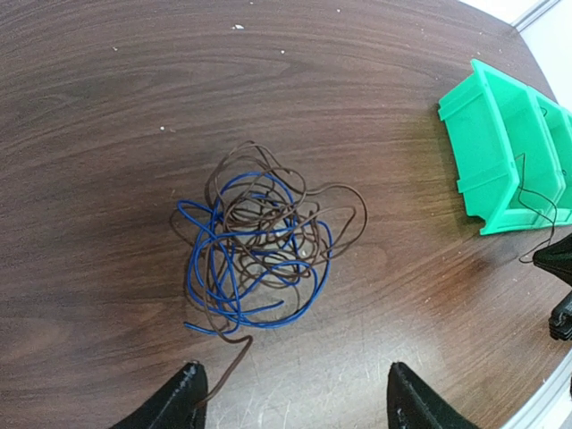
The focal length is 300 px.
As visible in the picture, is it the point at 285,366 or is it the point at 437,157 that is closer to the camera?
the point at 285,366

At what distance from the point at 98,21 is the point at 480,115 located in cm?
41.2

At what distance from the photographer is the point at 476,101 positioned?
10.15 inches

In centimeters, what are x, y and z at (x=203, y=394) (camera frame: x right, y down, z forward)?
(-3.1, 6.0, 9.0)

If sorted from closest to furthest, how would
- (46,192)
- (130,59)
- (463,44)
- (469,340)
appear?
(46,192)
(130,59)
(469,340)
(463,44)

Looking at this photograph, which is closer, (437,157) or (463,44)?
(437,157)

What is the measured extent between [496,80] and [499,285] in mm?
240

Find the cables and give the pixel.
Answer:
(255, 241)

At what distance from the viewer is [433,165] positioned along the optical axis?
0.294 metres

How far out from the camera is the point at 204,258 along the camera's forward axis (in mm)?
210

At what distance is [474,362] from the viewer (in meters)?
0.262

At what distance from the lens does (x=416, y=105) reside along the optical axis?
12.10 inches

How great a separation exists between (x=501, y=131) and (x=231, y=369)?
313mm

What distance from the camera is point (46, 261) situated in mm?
173

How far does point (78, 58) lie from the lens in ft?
0.681

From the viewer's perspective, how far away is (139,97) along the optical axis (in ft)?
0.719

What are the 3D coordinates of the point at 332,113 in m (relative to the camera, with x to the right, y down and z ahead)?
(0.037, -0.104, 0.270)

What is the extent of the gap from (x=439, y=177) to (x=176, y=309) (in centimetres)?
28.1
